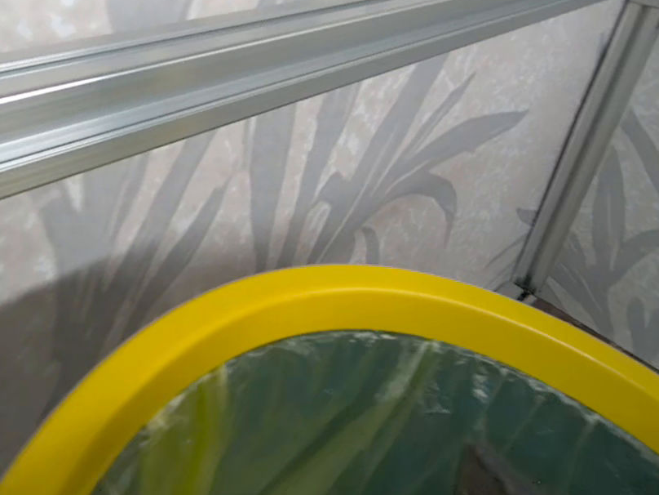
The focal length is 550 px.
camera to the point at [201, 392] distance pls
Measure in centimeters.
18 cm
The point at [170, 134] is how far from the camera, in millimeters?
181 mm
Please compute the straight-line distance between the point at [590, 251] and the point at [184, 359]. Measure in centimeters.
72 cm
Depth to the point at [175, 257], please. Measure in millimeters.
282 mm
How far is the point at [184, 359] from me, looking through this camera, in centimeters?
17 cm
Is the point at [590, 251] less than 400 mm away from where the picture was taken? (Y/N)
N
